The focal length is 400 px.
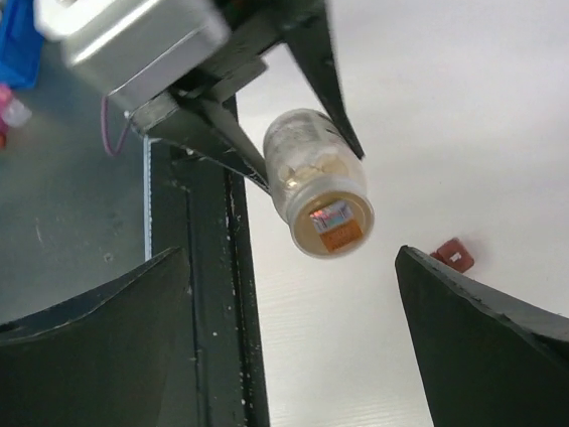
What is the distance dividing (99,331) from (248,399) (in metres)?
0.462

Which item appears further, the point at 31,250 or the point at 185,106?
the point at 31,250

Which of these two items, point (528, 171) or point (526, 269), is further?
point (528, 171)

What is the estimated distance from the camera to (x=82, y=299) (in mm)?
96

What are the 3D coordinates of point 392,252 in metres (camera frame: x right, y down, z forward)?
(0.139, 0.050, 0.504)

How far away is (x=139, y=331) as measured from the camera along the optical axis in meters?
0.104

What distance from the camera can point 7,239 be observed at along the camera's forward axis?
637 millimetres

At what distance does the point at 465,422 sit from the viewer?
9.1cm

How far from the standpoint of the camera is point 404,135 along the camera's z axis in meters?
0.549

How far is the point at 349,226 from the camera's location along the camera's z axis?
0.184 meters

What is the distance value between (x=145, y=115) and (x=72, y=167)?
566 mm

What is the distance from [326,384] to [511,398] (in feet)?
1.441

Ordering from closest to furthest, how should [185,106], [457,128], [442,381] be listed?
[442,381] → [185,106] → [457,128]

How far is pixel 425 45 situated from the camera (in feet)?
1.917

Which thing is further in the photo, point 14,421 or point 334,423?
point 334,423

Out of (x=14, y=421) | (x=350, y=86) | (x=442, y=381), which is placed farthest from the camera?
(x=350, y=86)

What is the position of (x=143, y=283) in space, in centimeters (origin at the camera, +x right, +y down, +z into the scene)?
(-3.8, 1.9, 10.7)

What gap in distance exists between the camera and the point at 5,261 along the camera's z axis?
625 millimetres

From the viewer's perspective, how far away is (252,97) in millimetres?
621

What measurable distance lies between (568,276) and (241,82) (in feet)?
1.466

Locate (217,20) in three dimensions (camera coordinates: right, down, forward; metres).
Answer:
(-0.020, -0.058, 0.117)

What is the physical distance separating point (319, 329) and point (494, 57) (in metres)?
0.457

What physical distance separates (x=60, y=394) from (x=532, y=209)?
0.542 m
